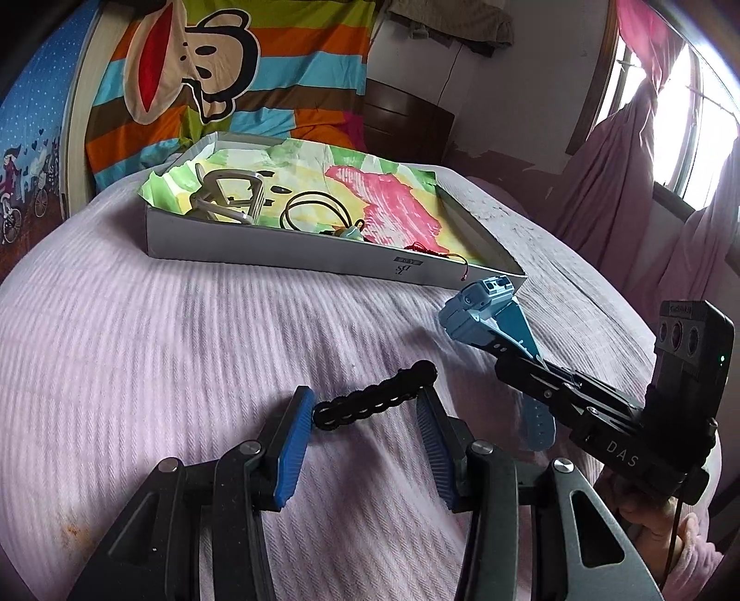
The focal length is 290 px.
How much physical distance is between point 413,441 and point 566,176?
1.292 m

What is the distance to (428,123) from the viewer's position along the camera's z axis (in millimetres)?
1413

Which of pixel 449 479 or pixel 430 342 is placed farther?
pixel 430 342

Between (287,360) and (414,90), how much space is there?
1834 mm

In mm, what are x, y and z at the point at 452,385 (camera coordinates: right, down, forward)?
(51, 37, 161)

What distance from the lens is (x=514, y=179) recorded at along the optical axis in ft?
3.783

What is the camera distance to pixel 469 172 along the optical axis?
1.434 metres

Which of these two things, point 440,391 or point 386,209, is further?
point 386,209

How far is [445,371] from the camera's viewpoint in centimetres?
16.6

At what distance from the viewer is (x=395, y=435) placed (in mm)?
124

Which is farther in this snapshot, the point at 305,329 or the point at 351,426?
the point at 305,329

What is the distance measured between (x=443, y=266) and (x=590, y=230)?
103.3cm

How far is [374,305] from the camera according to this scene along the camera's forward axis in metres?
0.182

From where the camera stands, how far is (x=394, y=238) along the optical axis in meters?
0.275

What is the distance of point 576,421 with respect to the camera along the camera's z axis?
10.9 centimetres

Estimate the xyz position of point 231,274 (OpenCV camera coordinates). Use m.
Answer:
(-0.080, -0.028, 0.154)

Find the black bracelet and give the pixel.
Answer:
(375, 400)

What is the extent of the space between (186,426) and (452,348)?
0.517 feet
